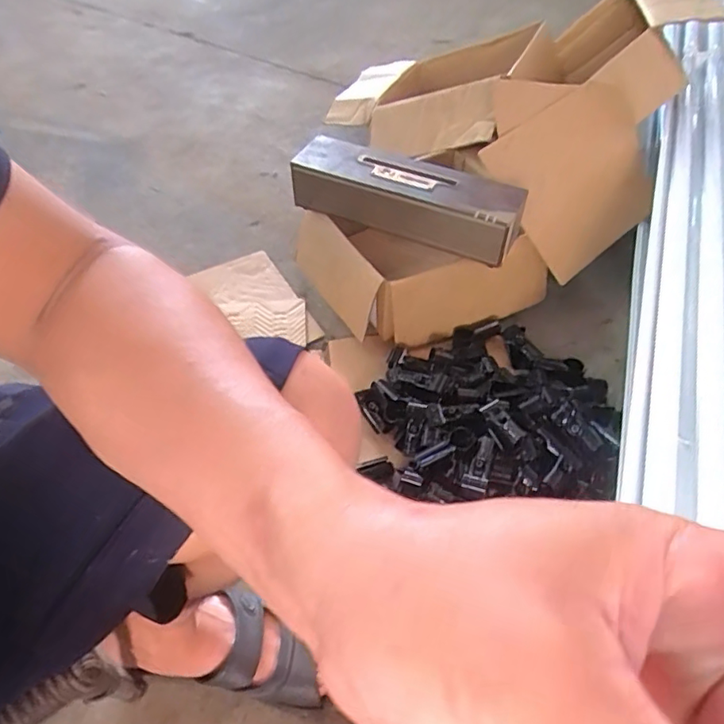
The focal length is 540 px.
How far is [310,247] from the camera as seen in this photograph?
3.470 feet

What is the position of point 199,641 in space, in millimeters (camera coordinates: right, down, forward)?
(-168, 290, 563)

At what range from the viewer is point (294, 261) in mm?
1087

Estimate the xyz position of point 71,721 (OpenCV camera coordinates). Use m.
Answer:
(-0.322, 0.398, 0.603)

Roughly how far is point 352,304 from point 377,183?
21.0 centimetres

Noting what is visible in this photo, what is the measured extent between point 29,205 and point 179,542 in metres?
0.207

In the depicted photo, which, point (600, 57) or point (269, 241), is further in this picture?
point (600, 57)

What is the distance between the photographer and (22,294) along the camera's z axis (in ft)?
0.927

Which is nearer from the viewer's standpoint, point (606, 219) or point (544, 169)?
point (544, 169)

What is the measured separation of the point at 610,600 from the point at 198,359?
0.179 m

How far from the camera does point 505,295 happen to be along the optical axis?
0.941 meters

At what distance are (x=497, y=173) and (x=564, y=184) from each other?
0.132 m

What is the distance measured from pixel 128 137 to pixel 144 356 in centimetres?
161.5

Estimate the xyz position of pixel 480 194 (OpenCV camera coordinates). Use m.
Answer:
(0.195, -0.275, 0.891)

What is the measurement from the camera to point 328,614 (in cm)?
13.9

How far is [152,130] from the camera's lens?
5.404ft

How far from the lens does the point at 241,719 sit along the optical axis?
0.602 metres

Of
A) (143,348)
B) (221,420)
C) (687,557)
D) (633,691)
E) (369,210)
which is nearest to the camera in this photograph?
(633,691)

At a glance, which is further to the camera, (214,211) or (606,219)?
(214,211)

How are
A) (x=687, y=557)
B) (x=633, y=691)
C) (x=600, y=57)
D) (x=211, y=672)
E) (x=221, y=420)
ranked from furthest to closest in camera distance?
(x=600, y=57) → (x=211, y=672) → (x=221, y=420) → (x=687, y=557) → (x=633, y=691)

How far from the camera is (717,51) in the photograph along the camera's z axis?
130.3cm

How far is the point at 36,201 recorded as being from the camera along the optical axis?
0.289m

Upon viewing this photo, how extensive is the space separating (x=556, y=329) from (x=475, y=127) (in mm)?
478
